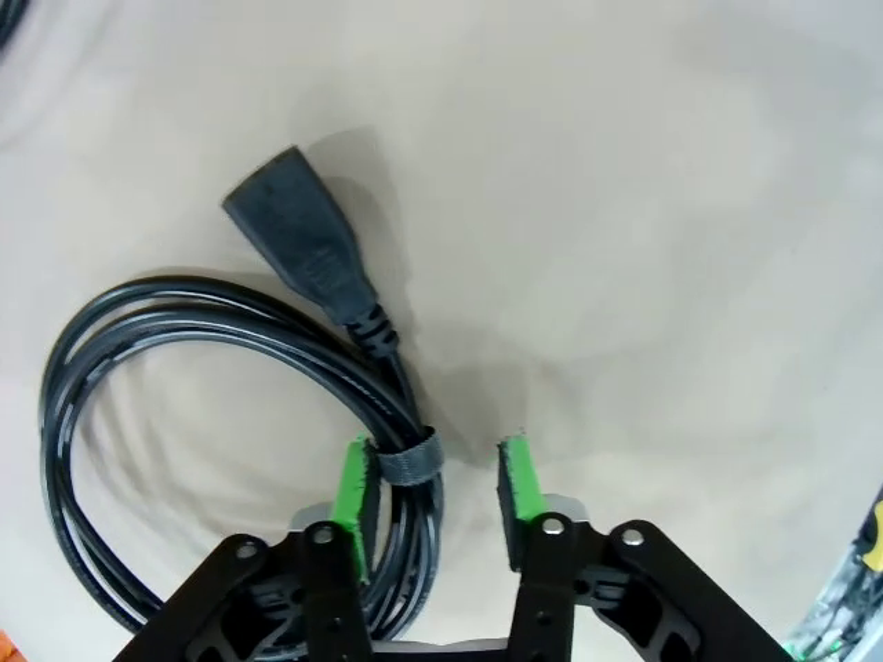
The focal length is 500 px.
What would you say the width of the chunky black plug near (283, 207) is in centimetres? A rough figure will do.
2 cm
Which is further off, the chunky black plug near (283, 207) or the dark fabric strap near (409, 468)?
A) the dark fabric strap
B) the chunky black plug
A
